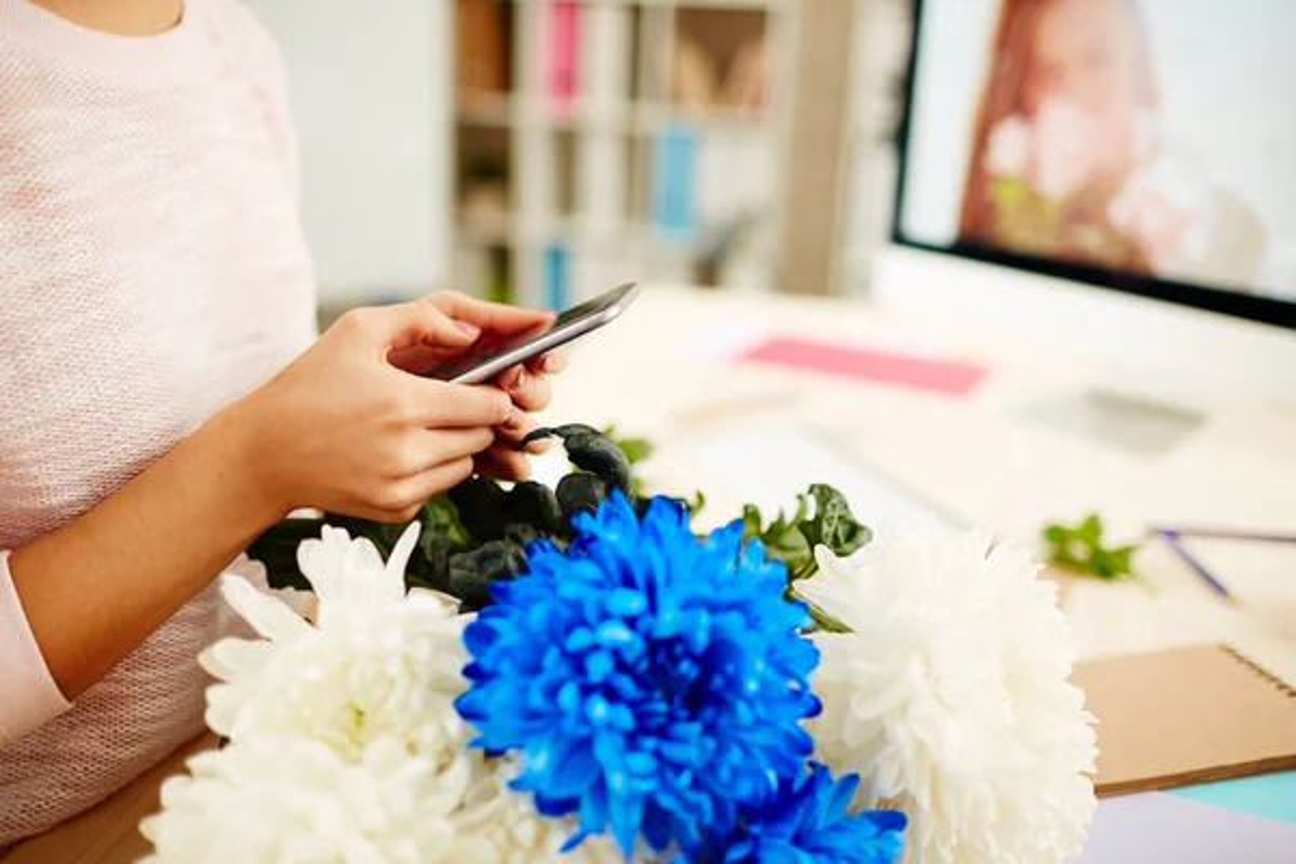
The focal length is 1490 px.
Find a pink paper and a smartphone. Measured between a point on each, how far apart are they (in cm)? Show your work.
Pink paper: at (869, 366), depth ≈ 152.2 cm
Smartphone: at (536, 338), depth ≈ 73.9 cm
Gap in the image plane ≈ 28.3 cm
Depth gap = 152.2 − 73.9 = 78.3 cm
Straight-line distance = √(gap in the image plane² + depth gap²) = √(28.3² + 78.3²) = 83.3 cm
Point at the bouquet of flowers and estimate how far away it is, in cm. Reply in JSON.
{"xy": [633, 692], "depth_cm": 52.9}
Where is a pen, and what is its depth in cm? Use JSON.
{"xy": [1195, 562], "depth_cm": 104.2}
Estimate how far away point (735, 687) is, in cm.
53.4
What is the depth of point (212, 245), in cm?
85.9
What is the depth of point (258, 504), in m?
0.719
